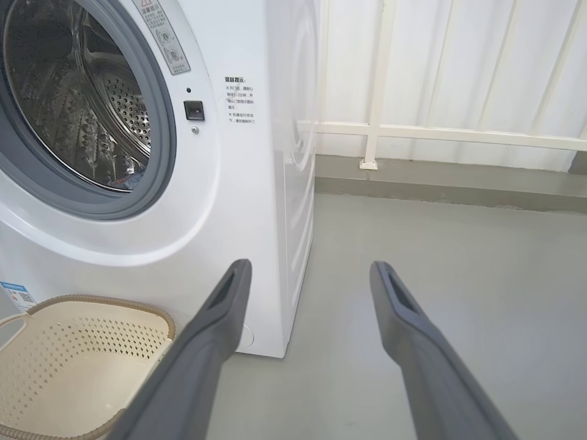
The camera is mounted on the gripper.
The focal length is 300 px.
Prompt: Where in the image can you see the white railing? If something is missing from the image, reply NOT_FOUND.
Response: x=460, y=135

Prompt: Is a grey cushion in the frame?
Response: no

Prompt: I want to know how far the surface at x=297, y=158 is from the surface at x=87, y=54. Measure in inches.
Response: 19.6 inches

